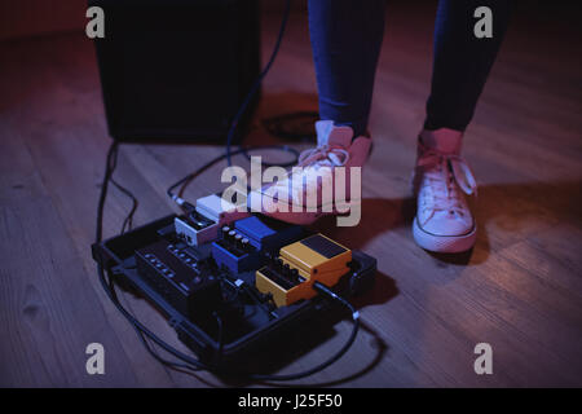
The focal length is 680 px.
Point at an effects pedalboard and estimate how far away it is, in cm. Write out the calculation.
Position in the image: (232, 274)
Endpoints: (95, 259), (371, 282)
Size in the image = sqrt((371 - 95)^2 + (282 - 259)^2) = 277 px
True size: about 36.0 cm
Depth = focal length * true size / size in the image = 680 * 36.0 / 277 = 88.4 cm
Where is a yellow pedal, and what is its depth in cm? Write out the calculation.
Position in the image: (303, 269)
Endpoints: (259, 290), (348, 249)
Size in the image = sqrt((348 - 259)^2 + (290 - 249)^2) = 98 px
True size: about 12.6 cm
Depth = focal length * true size / size in the image = 680 * 12.6 / 98 = 87.4 cm
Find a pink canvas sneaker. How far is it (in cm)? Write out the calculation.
Position in the image: (442, 194)
Endpoints: (439, 130), (446, 251)
Size in the image = sqrt((446 - 439)^2 + (251 - 130)^2) = 121 px
True size: about 19.2 cm
Depth = focal length * true size / size in the image = 680 * 19.2 / 121 = 107.9 cm
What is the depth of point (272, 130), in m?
1.453
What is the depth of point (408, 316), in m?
0.892
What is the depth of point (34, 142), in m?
1.357
